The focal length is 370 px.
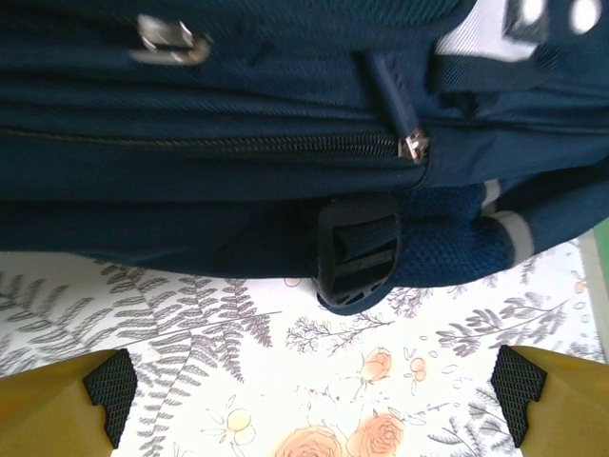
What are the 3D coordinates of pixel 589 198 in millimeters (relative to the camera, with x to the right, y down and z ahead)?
(139, -15, 181)

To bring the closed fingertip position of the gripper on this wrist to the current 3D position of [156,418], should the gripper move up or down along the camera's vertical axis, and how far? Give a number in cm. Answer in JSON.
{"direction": "down", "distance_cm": 4.3}

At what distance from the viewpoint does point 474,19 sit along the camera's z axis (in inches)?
4.57

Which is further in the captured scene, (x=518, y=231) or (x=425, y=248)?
(x=518, y=231)

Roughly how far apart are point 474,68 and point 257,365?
5.71 inches

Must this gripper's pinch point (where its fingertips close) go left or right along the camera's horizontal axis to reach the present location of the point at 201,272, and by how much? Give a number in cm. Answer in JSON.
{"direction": "left", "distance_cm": 3.2}

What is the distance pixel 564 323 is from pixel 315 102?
244 millimetres

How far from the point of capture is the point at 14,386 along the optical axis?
0.237 ft

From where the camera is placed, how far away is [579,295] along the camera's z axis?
25.1 cm

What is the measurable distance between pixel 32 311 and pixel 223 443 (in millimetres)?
94

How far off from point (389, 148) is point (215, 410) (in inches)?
5.14

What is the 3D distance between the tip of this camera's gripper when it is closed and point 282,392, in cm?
8.8

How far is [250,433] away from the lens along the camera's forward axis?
0.17 m

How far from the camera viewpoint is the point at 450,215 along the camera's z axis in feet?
0.51

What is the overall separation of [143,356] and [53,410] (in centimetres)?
8.6

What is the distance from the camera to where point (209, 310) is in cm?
15.9

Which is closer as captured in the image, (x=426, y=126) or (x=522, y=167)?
(x=426, y=126)

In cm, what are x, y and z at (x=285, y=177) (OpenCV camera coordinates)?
(-0.6, -1.4, 9.9)

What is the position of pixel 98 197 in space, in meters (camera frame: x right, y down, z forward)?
(-0.047, -0.007, 0.083)

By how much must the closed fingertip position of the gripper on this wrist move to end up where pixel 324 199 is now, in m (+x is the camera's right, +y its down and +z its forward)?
(0.003, -0.043, 0.019)

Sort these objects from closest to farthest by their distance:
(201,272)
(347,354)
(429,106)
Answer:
(201,272), (429,106), (347,354)

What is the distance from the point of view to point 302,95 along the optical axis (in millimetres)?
96

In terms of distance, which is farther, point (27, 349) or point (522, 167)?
point (522, 167)

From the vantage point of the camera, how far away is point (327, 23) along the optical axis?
0.247 ft

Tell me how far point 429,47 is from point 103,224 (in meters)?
0.11

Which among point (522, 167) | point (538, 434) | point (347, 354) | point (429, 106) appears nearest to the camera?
point (538, 434)

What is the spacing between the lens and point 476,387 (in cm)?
21.5
